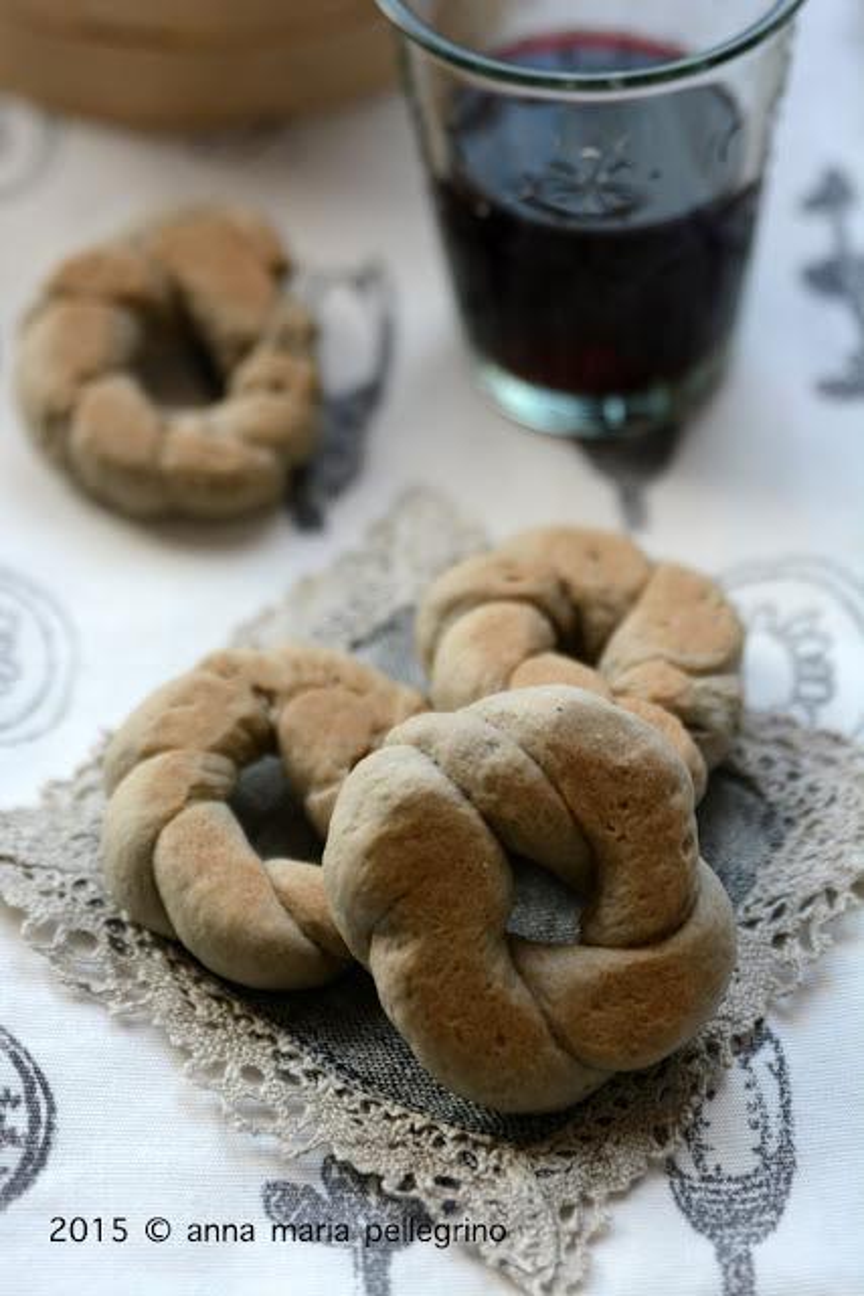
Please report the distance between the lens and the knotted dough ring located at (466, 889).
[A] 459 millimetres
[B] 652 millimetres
[A] 459 millimetres
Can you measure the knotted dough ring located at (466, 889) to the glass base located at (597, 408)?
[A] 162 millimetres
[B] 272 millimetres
[A] 162 millimetres
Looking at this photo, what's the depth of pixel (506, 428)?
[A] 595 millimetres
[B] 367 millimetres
[A] 595 millimetres
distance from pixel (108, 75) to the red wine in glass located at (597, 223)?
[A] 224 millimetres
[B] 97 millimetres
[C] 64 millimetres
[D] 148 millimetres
[D] 148 millimetres
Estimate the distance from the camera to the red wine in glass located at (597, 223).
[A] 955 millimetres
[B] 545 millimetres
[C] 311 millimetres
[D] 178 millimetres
[B] 545 millimetres
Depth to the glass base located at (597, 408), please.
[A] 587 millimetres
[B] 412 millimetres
[A] 587 millimetres
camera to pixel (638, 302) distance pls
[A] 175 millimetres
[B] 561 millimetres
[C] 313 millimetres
[B] 561 millimetres
